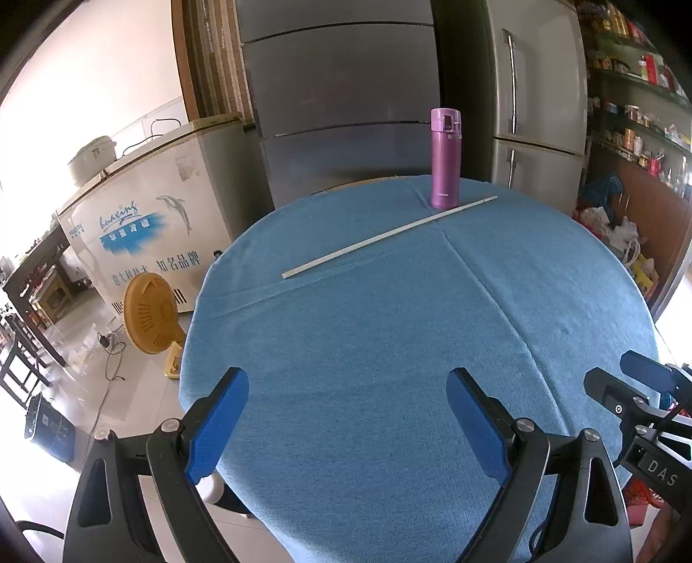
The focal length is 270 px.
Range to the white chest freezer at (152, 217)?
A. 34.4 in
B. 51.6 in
A. 34.4 in
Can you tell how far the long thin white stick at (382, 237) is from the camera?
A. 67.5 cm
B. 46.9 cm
B. 46.9 cm
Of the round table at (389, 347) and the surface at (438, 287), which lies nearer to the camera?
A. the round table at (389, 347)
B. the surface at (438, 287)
A. the round table at (389, 347)
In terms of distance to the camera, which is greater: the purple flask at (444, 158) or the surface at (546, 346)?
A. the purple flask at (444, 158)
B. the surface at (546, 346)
A. the purple flask at (444, 158)
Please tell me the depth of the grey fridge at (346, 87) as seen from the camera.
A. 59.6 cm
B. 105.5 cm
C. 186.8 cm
A. 59.6 cm
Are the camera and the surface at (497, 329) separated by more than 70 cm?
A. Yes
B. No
B. No
